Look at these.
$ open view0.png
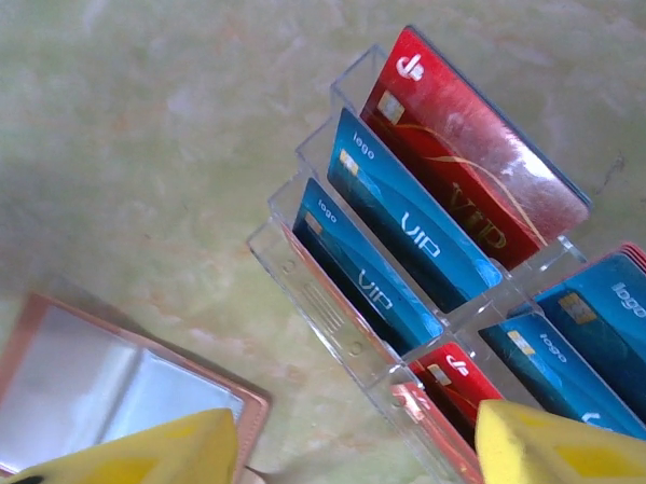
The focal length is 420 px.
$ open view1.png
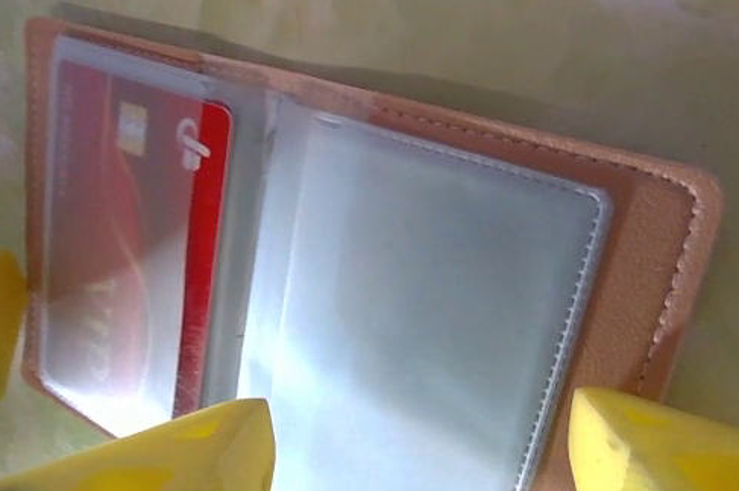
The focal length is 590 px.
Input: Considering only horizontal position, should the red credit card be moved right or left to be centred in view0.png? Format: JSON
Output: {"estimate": "left"}
